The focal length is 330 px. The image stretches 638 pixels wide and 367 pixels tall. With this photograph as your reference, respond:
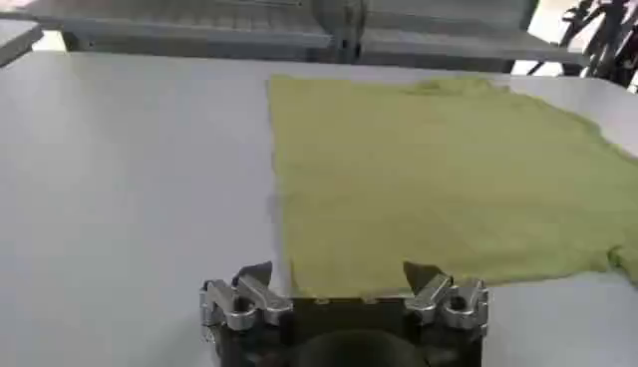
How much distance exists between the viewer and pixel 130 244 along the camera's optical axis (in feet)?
0.840

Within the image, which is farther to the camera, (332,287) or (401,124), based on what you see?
(401,124)

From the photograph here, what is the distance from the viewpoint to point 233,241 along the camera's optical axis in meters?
0.271

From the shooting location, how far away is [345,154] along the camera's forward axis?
1.272 feet

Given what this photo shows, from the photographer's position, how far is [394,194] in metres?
0.337

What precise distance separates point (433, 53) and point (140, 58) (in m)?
0.933

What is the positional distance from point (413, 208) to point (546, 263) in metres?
0.123

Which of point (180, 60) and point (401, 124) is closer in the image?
point (401, 124)

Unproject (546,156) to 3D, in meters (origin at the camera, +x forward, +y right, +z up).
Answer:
(0.448, 0.311, 0.043)

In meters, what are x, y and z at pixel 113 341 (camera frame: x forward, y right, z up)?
(0.199, -0.126, -0.094)

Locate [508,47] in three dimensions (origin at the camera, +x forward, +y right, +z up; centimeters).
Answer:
(121.0, 70.0, 51.9)

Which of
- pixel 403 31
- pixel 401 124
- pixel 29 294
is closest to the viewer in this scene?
pixel 29 294

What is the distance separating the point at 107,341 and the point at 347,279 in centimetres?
16.0

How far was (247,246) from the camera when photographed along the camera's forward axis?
0.268 m

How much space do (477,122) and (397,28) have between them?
2.871 feet

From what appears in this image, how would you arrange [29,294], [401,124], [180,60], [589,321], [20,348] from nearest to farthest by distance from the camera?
[20,348] < [29,294] < [589,321] < [401,124] < [180,60]

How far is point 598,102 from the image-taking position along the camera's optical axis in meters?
0.663

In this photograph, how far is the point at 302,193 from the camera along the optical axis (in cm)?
32.4

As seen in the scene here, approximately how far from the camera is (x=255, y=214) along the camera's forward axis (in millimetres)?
298

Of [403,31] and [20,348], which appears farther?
[403,31]

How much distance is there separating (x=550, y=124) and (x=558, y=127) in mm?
12

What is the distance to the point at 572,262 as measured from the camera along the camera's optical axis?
11.49 inches

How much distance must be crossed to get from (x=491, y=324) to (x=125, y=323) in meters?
0.252
